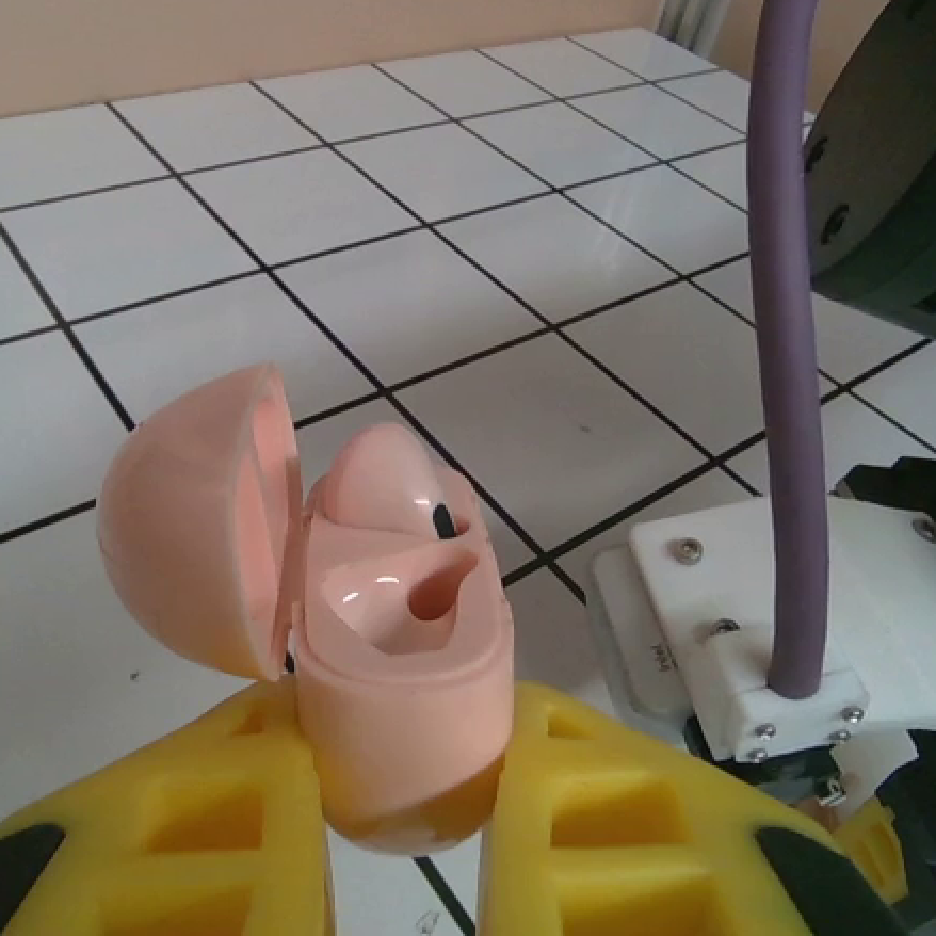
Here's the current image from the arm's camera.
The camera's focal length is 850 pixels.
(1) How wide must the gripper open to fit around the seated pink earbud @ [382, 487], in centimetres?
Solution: 1.3 centimetres
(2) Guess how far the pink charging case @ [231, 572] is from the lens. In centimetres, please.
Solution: 7.2 centimetres
